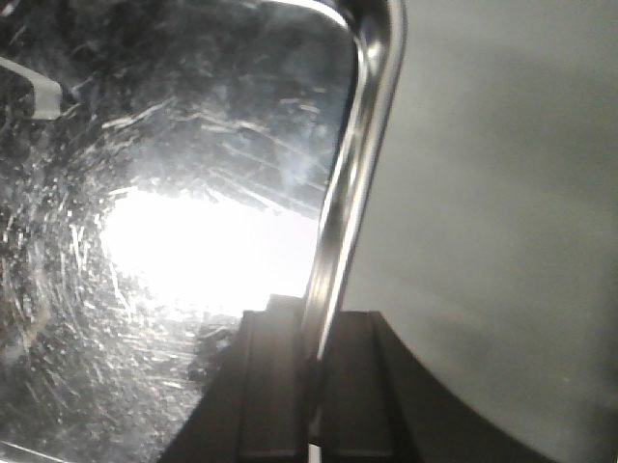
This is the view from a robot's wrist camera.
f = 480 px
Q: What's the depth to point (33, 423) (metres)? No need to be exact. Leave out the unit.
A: 0.15
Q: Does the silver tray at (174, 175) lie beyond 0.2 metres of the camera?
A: No
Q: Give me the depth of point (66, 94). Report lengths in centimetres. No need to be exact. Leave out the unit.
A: 15
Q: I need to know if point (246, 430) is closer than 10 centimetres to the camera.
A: Yes
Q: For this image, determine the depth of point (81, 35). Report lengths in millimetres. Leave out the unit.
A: 153
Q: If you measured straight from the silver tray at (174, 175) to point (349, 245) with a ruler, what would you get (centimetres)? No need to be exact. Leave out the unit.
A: 6
